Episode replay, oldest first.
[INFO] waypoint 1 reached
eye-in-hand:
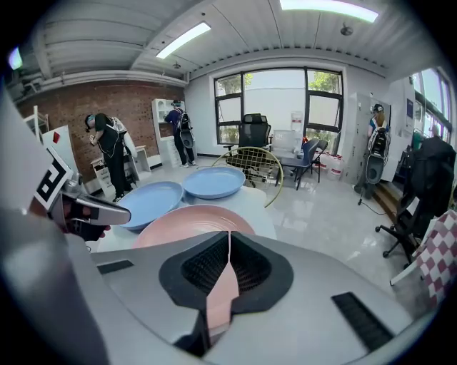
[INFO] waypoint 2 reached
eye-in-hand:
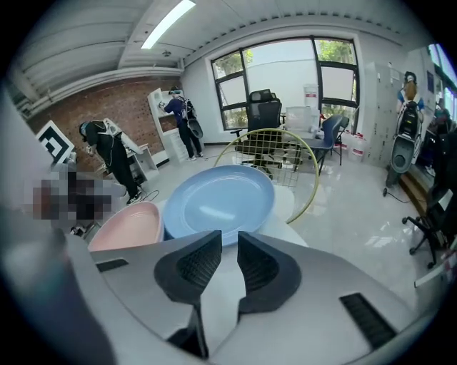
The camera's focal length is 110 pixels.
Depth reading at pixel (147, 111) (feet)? 6.9 feet
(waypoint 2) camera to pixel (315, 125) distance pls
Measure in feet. 4.8 feet
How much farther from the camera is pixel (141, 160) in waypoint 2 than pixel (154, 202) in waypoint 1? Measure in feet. 6.0 feet
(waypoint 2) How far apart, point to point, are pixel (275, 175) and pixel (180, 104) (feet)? 7.4 feet
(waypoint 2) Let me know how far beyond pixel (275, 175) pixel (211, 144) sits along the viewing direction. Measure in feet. 6.7 feet
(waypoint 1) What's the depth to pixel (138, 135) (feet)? 7.2 feet
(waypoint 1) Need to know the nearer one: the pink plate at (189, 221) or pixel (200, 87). the pink plate at (189, 221)
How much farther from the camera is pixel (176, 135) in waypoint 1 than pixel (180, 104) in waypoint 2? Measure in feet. 1.3 feet
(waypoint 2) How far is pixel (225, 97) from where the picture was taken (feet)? 8.7 feet
